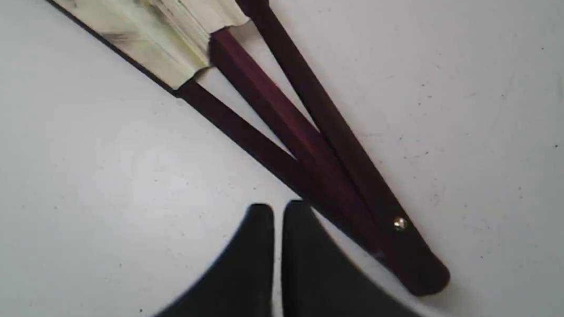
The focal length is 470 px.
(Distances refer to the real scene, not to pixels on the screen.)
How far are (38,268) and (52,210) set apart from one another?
2.4 cm

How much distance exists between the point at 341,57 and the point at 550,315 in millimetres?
131

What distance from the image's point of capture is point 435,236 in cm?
19.5

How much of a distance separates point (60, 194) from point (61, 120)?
3.5 centimetres

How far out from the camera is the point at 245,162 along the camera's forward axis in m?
0.21

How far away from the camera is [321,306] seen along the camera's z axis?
0.07 m

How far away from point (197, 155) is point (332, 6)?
96mm

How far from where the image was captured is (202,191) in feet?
0.67

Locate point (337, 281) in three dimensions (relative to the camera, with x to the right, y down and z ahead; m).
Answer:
(0.009, 0.020, 0.080)

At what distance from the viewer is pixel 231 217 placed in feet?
0.66

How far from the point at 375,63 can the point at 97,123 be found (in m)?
0.13

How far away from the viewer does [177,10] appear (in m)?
0.22

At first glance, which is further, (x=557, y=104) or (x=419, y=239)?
(x=557, y=104)

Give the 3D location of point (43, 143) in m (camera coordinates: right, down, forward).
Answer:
(-0.108, -0.007, 0.214)

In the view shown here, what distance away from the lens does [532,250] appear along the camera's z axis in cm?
19.2

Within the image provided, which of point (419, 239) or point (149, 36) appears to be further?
point (149, 36)

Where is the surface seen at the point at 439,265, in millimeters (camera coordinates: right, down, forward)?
(56, 37, 174)

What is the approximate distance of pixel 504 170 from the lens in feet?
0.66

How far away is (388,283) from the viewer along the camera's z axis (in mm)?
192
